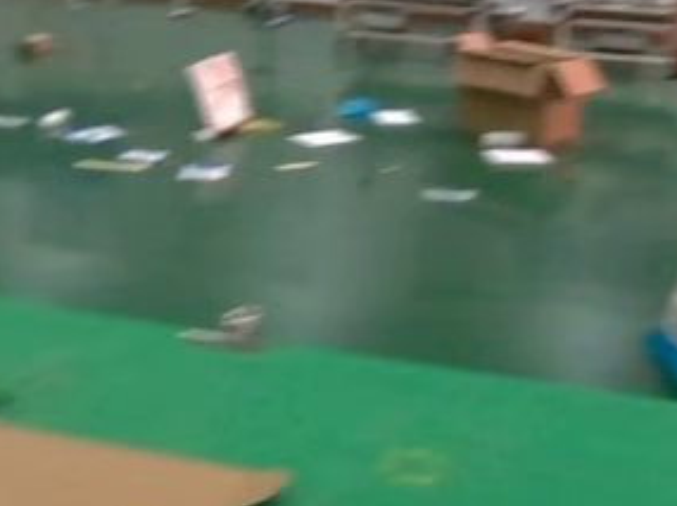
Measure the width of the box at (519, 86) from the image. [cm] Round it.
40

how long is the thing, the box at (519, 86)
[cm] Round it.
61

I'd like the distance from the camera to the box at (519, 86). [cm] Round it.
434

